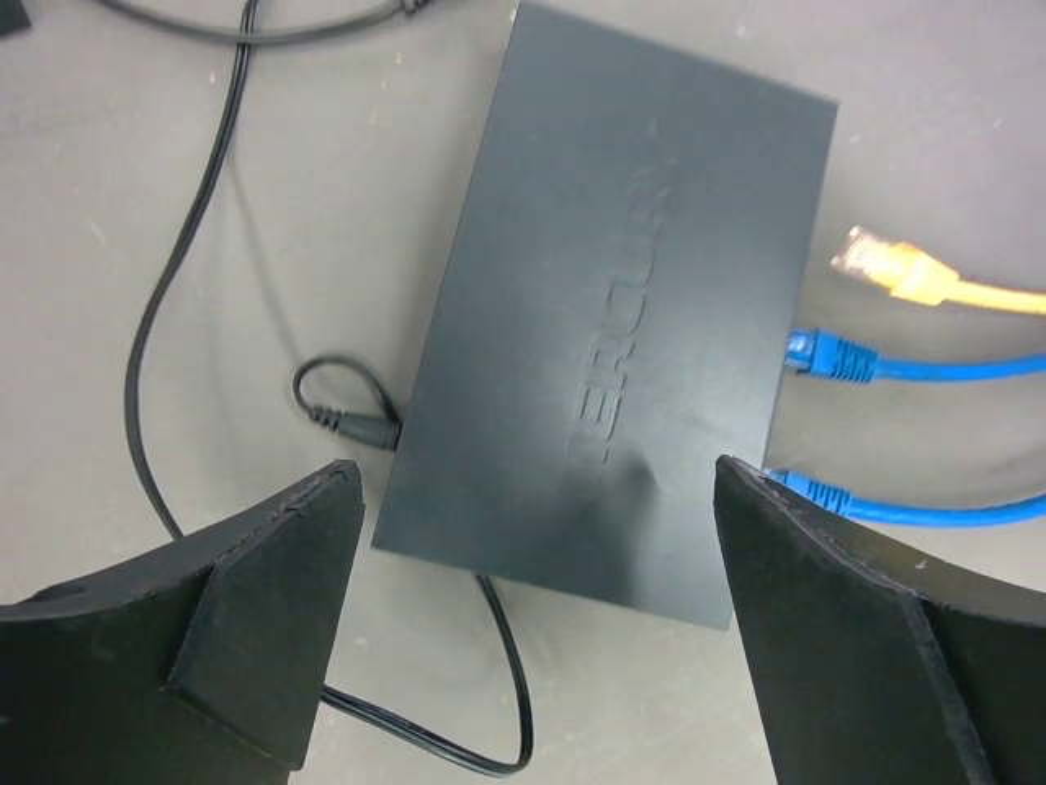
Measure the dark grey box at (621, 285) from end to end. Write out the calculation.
Physical size ≈ 15.7 cm
Edge pixels: (549, 588), (677, 52)
Apparent size = √((677 − 549)² + (588 − 52)²) = 551 px
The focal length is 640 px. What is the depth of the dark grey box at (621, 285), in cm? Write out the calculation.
Depth = focal length × physical size / apparent size = 640 × 15.7 / 551 = 18.2 cm
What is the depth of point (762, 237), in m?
0.185
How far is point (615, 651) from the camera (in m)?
0.197
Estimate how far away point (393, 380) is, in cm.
19.5
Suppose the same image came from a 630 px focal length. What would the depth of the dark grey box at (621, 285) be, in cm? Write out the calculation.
Depth = focal length × physical size / apparent size = 630 × 15.7 / 551 = 18.0 cm
